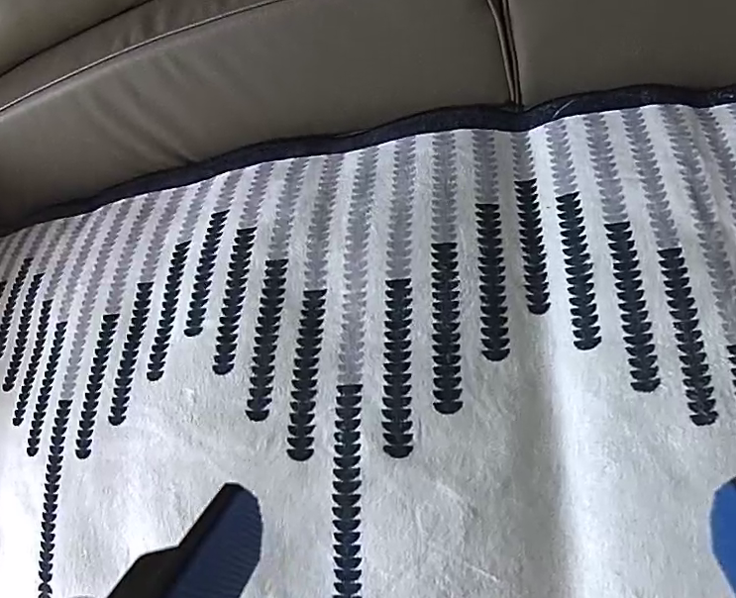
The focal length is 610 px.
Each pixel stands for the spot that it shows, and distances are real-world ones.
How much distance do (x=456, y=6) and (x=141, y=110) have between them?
432mm

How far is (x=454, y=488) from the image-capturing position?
20.02 inches

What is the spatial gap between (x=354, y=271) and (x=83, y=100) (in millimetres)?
462

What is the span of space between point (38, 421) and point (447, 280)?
542 millimetres

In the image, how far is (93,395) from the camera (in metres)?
0.68

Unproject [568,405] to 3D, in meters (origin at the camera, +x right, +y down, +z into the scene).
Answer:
(0.179, 0.097, 0.522)

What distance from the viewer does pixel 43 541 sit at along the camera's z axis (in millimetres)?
606

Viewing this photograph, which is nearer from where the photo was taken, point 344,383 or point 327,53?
point 344,383

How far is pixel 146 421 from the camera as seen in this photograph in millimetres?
630

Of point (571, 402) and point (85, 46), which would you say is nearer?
point (571, 402)

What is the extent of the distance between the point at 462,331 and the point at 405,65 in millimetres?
330

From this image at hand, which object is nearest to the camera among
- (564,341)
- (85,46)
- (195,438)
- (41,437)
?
(564,341)

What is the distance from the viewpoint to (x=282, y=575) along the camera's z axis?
51.2 centimetres

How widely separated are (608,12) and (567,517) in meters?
0.53

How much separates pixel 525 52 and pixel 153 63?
1.489 feet

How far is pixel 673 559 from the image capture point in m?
0.42

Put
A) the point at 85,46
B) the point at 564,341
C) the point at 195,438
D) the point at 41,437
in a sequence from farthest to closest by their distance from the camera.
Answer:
the point at 85,46, the point at 41,437, the point at 195,438, the point at 564,341

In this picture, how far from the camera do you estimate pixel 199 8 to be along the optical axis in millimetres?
671

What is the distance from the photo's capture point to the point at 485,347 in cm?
56.9

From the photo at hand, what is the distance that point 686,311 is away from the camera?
515mm

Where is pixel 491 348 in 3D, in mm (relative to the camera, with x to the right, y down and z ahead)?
(117, 46, 568)

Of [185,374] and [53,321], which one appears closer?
[185,374]

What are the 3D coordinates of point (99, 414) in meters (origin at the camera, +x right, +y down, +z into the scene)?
(-0.320, 0.129, 0.658)
